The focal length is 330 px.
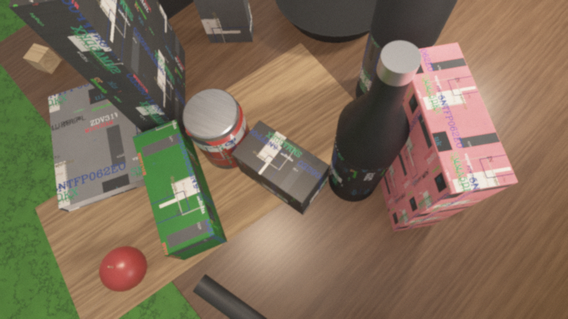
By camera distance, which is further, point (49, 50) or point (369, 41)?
point (49, 50)

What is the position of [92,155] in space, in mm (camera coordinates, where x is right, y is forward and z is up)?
(-318, 551, 7)

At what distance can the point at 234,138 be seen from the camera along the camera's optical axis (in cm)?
46.2

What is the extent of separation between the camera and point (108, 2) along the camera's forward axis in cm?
36.6

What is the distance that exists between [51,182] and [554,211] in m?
1.62

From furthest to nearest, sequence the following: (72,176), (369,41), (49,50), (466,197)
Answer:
(49,50), (72,176), (369,41), (466,197)

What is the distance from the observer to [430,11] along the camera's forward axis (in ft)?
1.16

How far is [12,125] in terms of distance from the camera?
149.2 centimetres

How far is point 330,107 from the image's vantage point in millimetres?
578

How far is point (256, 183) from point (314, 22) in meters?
0.34

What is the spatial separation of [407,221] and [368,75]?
221mm

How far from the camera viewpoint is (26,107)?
1.52 meters

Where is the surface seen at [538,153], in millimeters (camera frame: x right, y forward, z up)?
(402, 525, 10)

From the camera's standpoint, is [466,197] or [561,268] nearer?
[466,197]

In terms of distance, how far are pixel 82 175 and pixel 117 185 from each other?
0.214ft

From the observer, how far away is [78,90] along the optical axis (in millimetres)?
600

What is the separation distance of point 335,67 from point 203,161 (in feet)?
0.96

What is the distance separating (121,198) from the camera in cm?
54.5

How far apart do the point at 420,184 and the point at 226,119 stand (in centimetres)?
25.5

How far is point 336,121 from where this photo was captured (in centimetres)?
56.8

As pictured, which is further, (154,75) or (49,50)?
(49,50)

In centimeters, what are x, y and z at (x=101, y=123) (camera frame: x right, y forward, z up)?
(-31.4, 57.2, 6.2)

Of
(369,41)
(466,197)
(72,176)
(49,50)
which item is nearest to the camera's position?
(466,197)
